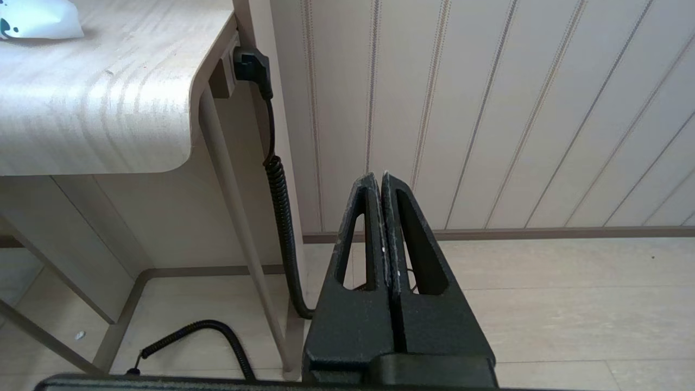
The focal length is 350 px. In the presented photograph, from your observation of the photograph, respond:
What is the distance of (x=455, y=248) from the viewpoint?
106.5cm

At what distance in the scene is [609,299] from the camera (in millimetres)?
943

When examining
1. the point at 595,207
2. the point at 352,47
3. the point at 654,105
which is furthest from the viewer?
the point at 595,207

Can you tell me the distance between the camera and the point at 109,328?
2.914ft

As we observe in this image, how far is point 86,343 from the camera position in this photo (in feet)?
2.849

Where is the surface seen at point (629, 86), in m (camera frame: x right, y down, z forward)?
(0.599, -0.236, 0.744)

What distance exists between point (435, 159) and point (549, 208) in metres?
0.434

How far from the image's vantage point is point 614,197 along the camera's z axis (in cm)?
101.2

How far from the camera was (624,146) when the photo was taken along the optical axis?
0.869m

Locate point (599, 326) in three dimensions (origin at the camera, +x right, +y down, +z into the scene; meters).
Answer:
(0.649, 0.338, 0.900)

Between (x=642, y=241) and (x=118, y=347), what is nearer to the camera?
(x=118, y=347)

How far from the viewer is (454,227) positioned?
1134 millimetres

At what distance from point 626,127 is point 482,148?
329 mm

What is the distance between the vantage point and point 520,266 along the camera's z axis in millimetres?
1015

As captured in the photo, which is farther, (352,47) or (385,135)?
(385,135)

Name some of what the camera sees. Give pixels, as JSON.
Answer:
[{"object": "black coiled cable", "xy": [279, 200]}]

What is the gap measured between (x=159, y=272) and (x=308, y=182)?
0.512 m

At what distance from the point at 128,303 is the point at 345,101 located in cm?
79.2
